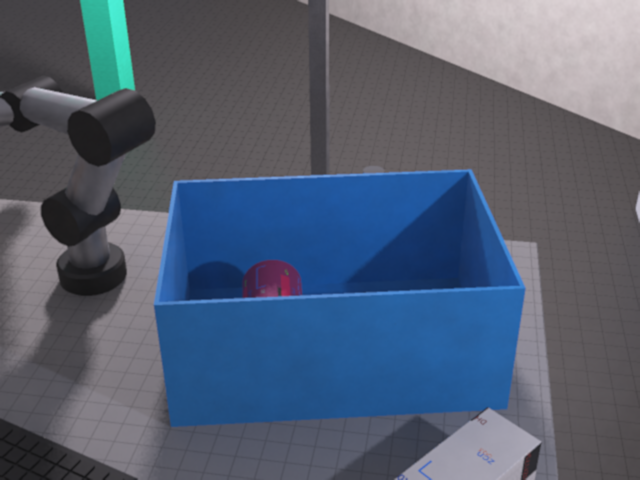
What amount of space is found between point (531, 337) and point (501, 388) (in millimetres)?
147

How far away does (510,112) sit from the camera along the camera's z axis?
3.678 metres

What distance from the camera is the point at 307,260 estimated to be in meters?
1.145

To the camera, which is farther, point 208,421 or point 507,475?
point 208,421

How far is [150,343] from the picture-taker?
1068 mm

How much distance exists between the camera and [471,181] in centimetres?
107.4

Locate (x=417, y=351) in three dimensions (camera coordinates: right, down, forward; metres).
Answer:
(0.105, 0.120, 0.910)

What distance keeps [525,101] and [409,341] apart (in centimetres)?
307.5

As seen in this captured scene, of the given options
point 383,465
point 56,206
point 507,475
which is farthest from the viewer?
point 56,206

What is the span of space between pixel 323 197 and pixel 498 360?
315mm

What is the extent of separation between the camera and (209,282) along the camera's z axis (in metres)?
1.154

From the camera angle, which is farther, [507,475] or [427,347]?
[427,347]

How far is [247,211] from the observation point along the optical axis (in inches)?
43.23

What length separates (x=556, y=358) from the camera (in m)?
2.317

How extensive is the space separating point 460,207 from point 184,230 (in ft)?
1.191

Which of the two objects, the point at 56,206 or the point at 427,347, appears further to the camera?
the point at 56,206

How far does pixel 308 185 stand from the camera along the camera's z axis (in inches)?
42.65

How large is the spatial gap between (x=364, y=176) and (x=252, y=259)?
191 mm

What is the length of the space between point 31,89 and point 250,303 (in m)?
0.689

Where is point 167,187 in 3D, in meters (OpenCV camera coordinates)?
(-0.564, -0.194, 3.141)

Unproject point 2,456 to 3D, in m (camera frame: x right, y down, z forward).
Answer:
(-0.333, 0.227, 0.890)

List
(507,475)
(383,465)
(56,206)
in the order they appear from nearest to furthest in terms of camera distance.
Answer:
1. (507,475)
2. (383,465)
3. (56,206)

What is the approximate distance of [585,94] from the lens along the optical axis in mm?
3590
